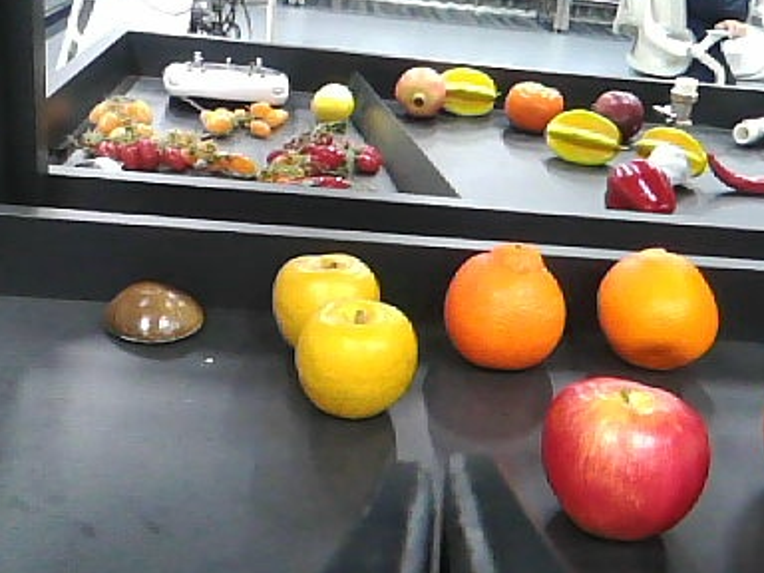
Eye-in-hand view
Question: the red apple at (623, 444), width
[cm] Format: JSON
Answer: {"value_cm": 9.5}

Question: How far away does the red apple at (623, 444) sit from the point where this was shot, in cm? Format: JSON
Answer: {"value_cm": 55.1}

